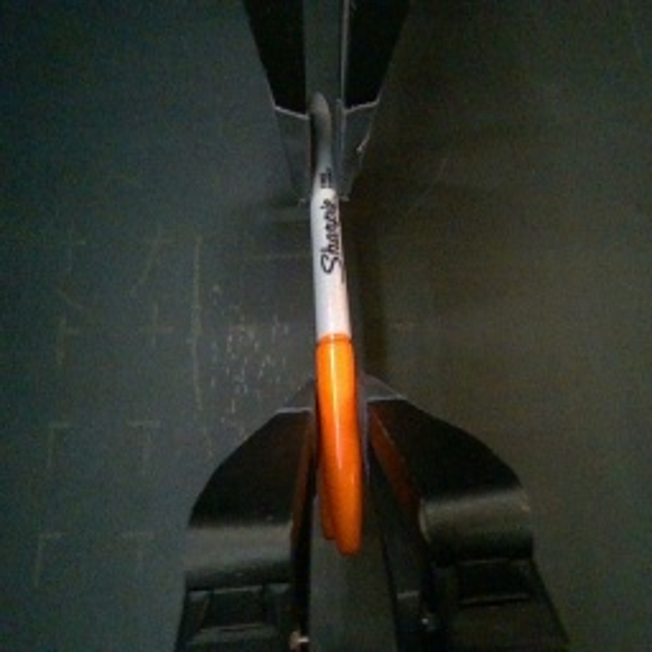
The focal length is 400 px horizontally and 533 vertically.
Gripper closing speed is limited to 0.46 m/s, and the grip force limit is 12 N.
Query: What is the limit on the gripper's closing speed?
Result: The gripper's closing speed is limited to 0.46 m/s.
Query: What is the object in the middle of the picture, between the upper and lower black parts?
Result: A Sharpie marker
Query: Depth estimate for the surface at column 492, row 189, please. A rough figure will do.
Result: 231mm.
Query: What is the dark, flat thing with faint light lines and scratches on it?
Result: It is the dark surface in the background, which looks like a worn mat or tabletop.
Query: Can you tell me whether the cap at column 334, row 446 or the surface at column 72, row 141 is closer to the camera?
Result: The cap at column 334, row 446.
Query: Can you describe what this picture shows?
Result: A white and orange Sharpie marker sits between black gripper fingers above a dark, scuffed surface with faint marks on it.
